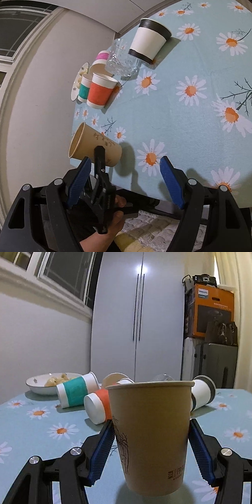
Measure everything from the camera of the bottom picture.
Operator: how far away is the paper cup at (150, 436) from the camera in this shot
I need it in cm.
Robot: 8.8 centimeters
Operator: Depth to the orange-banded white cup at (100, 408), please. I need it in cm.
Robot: 24.4 centimeters
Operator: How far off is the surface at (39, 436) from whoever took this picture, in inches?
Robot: 8.2 inches
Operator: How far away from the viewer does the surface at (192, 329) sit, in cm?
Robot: 130.1 centimeters
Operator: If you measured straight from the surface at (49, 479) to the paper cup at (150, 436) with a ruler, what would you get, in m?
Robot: 0.070 meters
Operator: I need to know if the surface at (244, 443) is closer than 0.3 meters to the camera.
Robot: yes
